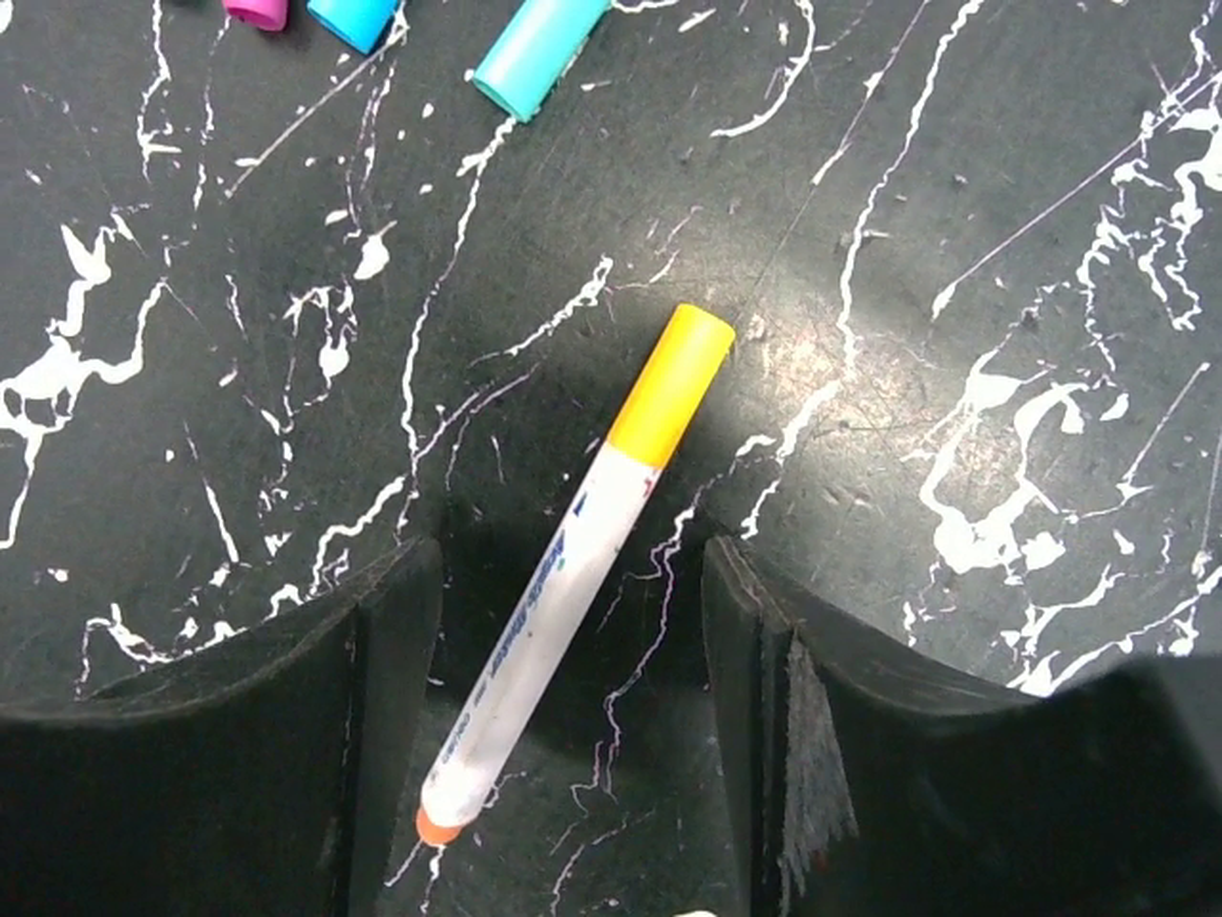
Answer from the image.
> Could you tell me the width of the white marker, in mm? No need to be exact.
12
> How long is the white marker, measured along its longest visible side, in mm? No need to be exact.
122
